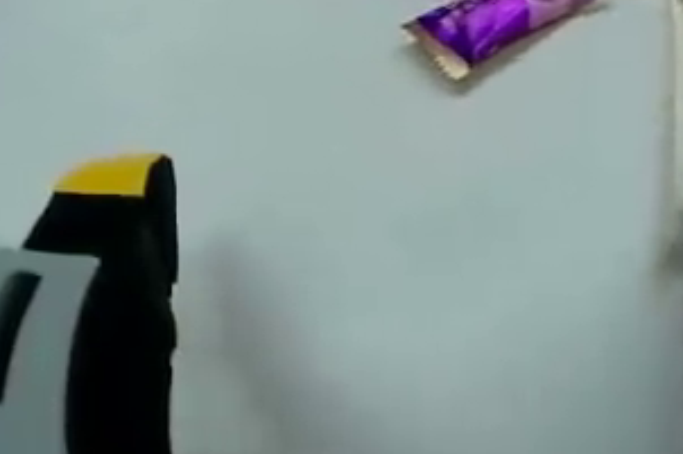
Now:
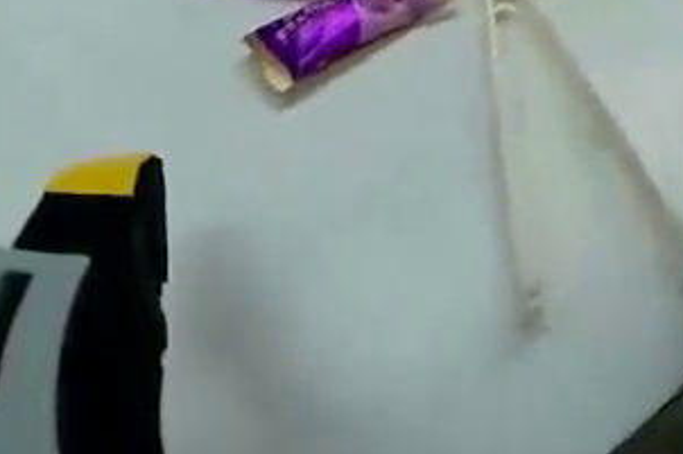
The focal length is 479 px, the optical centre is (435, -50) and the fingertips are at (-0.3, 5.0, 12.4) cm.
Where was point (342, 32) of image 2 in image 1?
[513, 20]
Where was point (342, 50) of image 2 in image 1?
[511, 38]
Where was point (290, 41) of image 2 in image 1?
[459, 29]
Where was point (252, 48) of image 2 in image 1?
[414, 36]
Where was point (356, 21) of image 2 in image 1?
[525, 9]
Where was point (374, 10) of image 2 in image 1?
out of view
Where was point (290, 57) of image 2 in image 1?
[462, 44]
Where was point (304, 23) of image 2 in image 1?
[472, 10]
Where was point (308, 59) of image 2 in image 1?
[482, 46]
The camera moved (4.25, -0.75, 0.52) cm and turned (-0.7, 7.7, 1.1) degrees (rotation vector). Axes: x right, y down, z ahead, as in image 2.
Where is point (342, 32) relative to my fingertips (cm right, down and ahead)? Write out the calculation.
Same point in image 1: (513, 20)
Lens distortion: small
With the camera's turn undone = (513, 20) rotated by (0.7, -7.7, -1.1) degrees = (449, 12)
Parallax in x = 449 − 342 = 107 px
Pixels from centre = 449 − 435 = 14 px
Depth = (focal length × move right − pixels from centre × move ahead) ÷ parallax = (479 × 4.25 − 14 × 0.52) ÷ 107 = (2035.75 − 7.28) ÷ 107 = 2028.47 ÷ 107 = 19.0 cm
Right of the camera = (x − centre x) × depth ÷ focal length = (342 − 435) × 19.0 ÷ 479 = -3.7 cm
Down from the camera = (y − centre y) × depth ÷ focal length = (32 − (-50)) × 19.0 ÷ 479 = 3.3 cm
Offset = (right, down, depth) − fingertips = (-3.7, 3.3, 19.0) − (-0.3, 5.0, 12.4) = (-3.4, -1.7, 6.6) cm
Is that point where the fingertips would close? no
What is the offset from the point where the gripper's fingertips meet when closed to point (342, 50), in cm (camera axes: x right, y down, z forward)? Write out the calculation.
Same point in image 1: (511, 38)
Lens distortion: small
With the camera's turn undone = (511, 38) rotated by (0.7, -7.7, -1.1) degrees = (448, 30)
Parallax in x = 448 − 342 = 106 px
Pixels from centre = 448 − 435 = 13 px
Depth = (focal length × move right − pixels from centre × move ahead) ÷ parallax = (479 × 4.25 − 13 × 0.52) ÷ 106 = (2035.75 − 6.76) ÷ 106 = 2028.99 ÷ 106 = 19.1 cm
Right of the camera ≈ -3.8 cm
Down from the camera ≈ 4.2 cm
Offset = (right, down, depth) − fingertips = (-3.8, 4.2, 19.1) − (-0.3, 5.0, 12.4) = (-3.5, -0.8, 6.7) cm
Is that point where the fingertips would close? no
